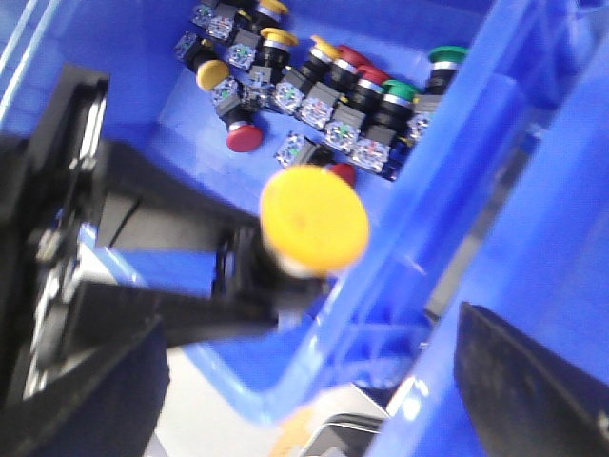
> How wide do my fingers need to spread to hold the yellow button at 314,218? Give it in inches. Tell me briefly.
The breadth of the yellow button at 314,218 is about 1.4 inches.
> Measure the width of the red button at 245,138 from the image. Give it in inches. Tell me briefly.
The red button at 245,138 has a width of 1.0 inches.
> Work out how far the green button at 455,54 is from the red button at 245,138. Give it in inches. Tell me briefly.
The green button at 455,54 and the red button at 245,138 are 8.5 inches apart.
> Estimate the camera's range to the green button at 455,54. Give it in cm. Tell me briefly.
From where the picture was taken, the green button at 455,54 is about 36.3 centimetres away.
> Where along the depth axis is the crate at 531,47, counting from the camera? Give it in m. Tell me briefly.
From the lens, the crate at 531,47 is about 0.252 metres away.
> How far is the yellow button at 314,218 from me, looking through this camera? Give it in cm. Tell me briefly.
From the viewpoint of this photo, the yellow button at 314,218 is 14.2 centimetres away.
